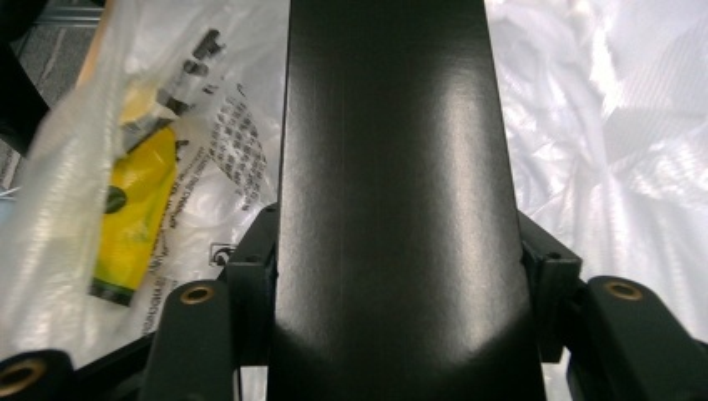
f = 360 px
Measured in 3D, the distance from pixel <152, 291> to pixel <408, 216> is 127 millimetres.
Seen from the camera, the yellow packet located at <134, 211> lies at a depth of 146 millimetres.
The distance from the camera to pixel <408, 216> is 65 millimetres.
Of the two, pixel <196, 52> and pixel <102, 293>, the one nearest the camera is pixel <102, 293>.
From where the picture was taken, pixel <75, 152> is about 110 millimetres away.
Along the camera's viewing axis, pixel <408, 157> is 68 millimetres out.
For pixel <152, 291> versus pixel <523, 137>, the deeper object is pixel <523, 137>.
